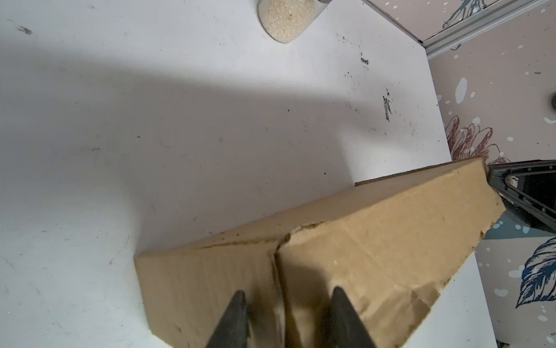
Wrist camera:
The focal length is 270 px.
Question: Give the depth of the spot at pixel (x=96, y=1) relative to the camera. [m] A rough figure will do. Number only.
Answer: 0.22

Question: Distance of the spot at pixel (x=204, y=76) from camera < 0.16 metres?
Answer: No.

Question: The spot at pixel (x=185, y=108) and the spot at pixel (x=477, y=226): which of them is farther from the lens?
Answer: spot at pixel (x=185, y=108)

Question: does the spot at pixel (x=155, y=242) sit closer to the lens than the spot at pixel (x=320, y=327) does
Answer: No.

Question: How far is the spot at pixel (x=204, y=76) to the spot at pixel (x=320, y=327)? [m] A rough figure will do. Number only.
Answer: 0.24

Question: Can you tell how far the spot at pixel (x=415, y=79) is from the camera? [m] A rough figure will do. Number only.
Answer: 0.63

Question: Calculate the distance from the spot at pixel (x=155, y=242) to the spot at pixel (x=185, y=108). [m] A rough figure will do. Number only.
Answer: 0.11

